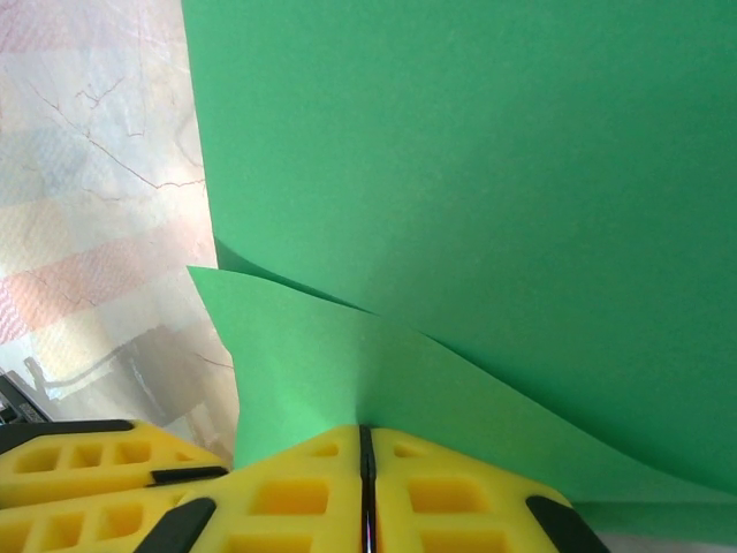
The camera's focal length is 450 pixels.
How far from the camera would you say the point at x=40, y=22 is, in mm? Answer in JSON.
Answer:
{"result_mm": 109}
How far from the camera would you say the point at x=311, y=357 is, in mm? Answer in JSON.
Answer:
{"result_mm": 93}
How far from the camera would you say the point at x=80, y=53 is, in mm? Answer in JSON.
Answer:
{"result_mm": 104}
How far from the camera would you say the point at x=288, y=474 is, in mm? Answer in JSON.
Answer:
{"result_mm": 69}
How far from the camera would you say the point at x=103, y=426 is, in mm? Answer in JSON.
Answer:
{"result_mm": 144}
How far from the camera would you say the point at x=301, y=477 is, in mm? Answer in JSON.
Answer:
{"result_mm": 69}
